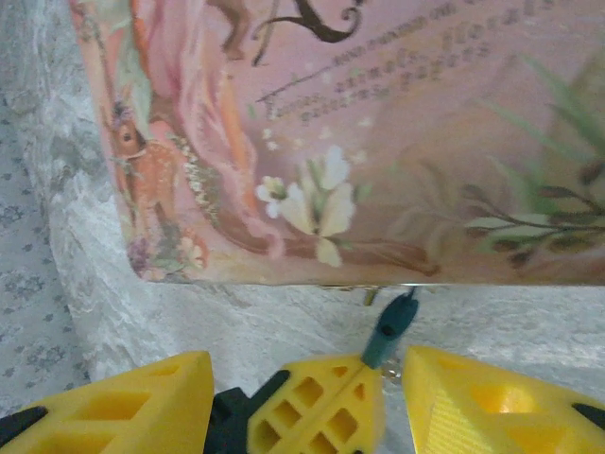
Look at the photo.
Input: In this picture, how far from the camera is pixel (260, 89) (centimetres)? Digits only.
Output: 11.3
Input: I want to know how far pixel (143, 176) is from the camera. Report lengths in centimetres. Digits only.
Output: 16.0
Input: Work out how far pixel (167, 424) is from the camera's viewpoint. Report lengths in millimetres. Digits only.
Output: 66
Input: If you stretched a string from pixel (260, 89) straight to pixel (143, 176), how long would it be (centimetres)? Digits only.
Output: 7.6
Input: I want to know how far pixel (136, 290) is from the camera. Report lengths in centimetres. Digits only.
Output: 38.3
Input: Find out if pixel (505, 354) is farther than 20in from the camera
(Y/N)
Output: N.
